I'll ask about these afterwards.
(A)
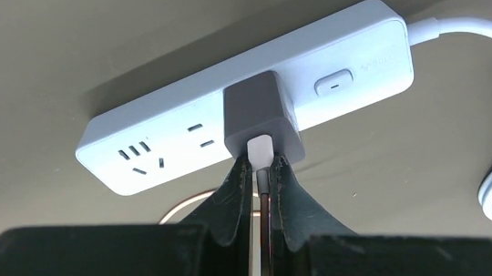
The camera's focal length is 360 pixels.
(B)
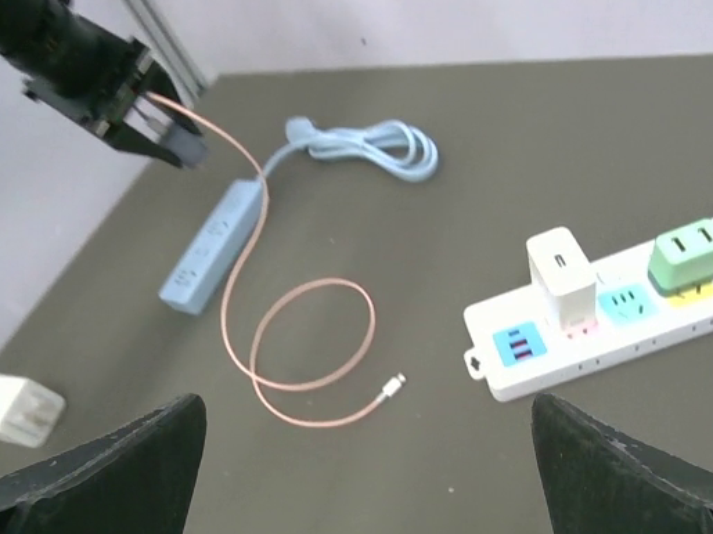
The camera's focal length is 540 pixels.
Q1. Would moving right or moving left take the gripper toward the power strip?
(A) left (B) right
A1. B

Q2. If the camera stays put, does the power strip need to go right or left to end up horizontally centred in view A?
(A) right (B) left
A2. B

